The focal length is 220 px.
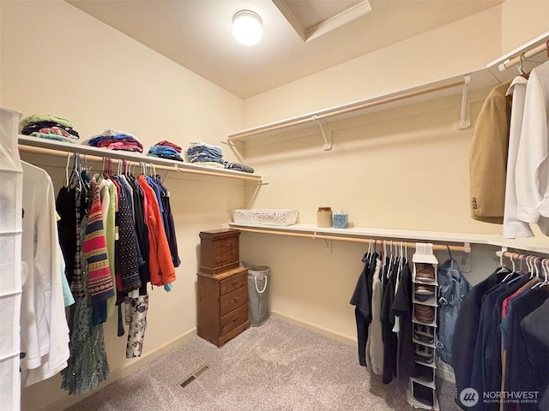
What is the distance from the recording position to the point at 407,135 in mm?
1754

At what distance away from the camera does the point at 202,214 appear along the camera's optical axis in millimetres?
2227

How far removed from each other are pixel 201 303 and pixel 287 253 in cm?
100

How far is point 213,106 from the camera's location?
2363mm

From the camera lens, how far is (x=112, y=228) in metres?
1.24

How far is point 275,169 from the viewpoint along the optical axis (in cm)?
245

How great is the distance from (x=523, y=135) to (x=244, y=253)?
8.00 ft

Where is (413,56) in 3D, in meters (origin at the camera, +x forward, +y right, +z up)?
(1.71, 1.10, 1.18)

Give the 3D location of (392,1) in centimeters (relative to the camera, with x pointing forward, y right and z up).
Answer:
(141, 76, 132)

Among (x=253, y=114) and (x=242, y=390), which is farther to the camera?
(x=253, y=114)

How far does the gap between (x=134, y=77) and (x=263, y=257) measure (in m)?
2.07

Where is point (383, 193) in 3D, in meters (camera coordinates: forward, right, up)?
(1.85, 0.93, 0.10)

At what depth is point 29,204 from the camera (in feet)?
3.04

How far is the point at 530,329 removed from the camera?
0.78 metres

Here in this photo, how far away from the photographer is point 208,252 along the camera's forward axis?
209 cm

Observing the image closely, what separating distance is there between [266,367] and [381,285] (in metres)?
1.10

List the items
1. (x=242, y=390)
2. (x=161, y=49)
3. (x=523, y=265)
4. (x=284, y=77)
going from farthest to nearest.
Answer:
(x=284, y=77)
(x=161, y=49)
(x=242, y=390)
(x=523, y=265)

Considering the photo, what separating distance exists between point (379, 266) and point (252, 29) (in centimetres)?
187

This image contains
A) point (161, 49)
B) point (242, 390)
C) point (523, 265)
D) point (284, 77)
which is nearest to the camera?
point (523, 265)

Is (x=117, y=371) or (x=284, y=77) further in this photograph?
(x=284, y=77)

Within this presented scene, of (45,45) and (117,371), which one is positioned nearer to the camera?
(45,45)

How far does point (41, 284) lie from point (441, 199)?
2.36 m

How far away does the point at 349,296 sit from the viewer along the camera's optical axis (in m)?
2.01
